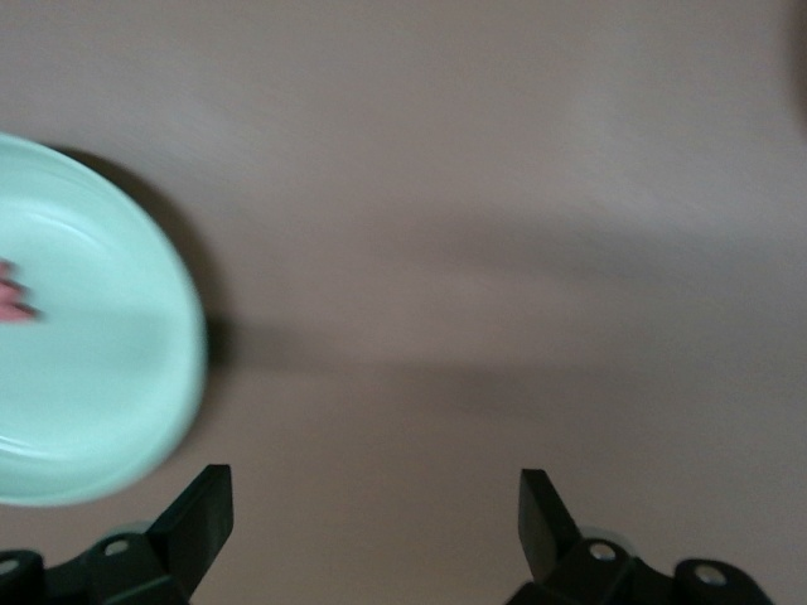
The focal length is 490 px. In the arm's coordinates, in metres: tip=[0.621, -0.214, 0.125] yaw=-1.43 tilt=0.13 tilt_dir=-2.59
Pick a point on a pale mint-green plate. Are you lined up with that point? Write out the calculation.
Pale mint-green plate: pixel (88, 378)
Spot straight below the gripper: (379, 368)
Offset right in the picture ≈ -0.166 m
Offset up in the picture ≈ 0.001 m
Picture right, in the arm's axes = (cos(yaw), sin(yaw)) = (cos(-1.43), sin(-1.43)) = (0.140, -0.990)
Picture up, in the arm's axes = (-sin(yaw), cos(yaw)) = (0.990, 0.140)
Move = offset right × picture right + offset up × picture up = -0.166 × (0.140, -0.990) + 0.001 × (0.990, 0.140) = (-0.022, 0.164) m
Goal = tip + move = (0.621, -0.214) + (-0.022, 0.164) = (0.599, -0.050) m
Distance to move = √((-0.022)² + 0.164²) = 0.165 m
Lined up (within 0.02 m)? 0.165 ≥ 0.02, so no
